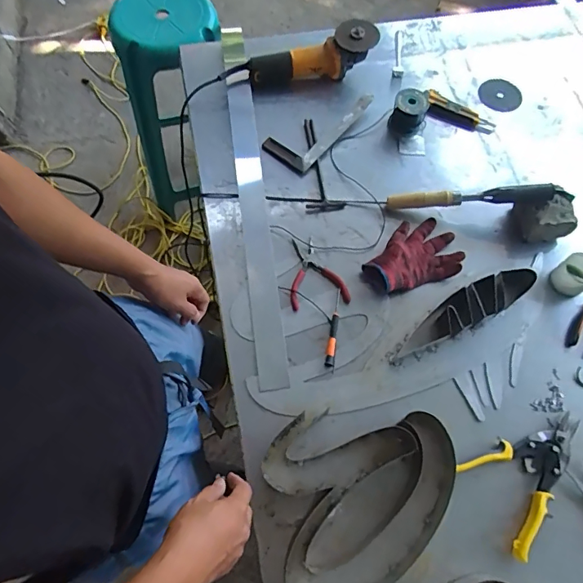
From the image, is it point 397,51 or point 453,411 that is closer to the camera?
point 453,411

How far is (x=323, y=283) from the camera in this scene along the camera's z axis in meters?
0.84

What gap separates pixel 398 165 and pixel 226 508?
74.7 centimetres

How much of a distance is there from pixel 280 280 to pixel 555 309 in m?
0.51

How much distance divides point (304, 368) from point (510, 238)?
1.704 ft

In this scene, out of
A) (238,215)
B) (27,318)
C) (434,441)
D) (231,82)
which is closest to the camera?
(27,318)

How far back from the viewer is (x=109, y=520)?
1.233ft

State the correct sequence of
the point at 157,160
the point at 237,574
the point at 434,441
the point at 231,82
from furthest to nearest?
the point at 157,160 > the point at 237,574 > the point at 231,82 > the point at 434,441

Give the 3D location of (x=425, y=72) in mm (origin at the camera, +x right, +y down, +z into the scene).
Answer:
(315, -513, 1063)

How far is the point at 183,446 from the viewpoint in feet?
2.04

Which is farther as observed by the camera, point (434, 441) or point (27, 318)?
point (434, 441)

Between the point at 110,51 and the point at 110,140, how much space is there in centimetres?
49.5

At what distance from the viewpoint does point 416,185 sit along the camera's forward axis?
0.91m

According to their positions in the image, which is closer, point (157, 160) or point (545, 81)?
point (545, 81)

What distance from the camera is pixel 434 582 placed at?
25.64 inches

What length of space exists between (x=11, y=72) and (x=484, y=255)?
2166 mm

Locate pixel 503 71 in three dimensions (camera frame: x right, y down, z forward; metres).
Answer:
(0.501, -0.520, 1.074)

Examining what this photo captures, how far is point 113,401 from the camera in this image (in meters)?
0.39

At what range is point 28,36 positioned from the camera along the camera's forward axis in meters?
2.09

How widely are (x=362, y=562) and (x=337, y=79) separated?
0.96m

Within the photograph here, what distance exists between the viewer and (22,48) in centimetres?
207.2

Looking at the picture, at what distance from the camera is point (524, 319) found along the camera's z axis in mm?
831

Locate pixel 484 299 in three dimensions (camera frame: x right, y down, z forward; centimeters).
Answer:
(33.6, 1.3, 79.0)
